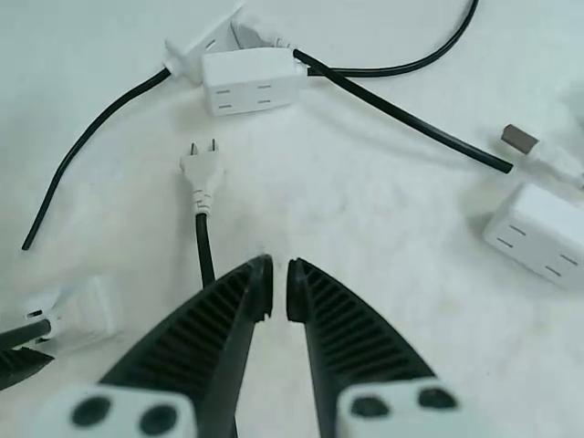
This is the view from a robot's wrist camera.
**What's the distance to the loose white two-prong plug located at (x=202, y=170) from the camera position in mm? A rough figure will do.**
216

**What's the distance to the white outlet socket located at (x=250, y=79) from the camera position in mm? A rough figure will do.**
210

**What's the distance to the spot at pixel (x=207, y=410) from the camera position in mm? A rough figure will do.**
79

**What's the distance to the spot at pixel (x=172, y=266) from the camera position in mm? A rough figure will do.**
205

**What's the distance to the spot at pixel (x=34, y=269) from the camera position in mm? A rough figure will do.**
212

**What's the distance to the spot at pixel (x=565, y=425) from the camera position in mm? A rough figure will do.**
165

